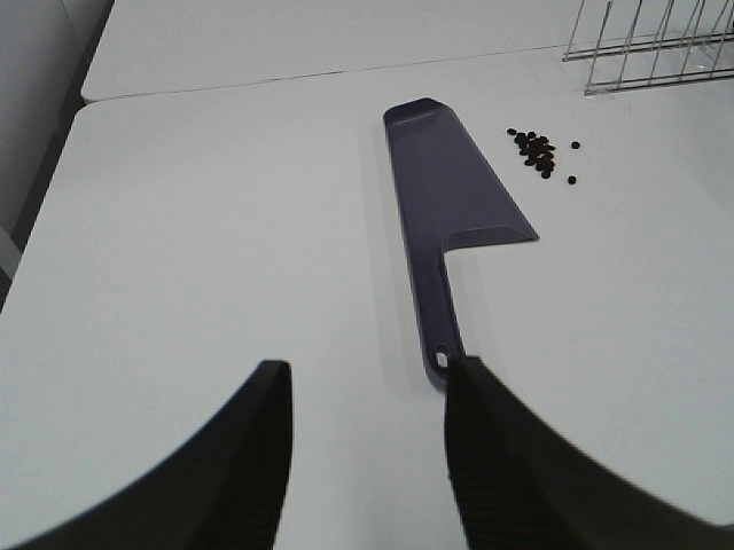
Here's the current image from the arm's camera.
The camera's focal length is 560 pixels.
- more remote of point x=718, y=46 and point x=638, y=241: point x=718, y=46
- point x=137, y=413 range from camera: 38 cm
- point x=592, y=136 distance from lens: 51 cm
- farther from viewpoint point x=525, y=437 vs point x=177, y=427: point x=177, y=427
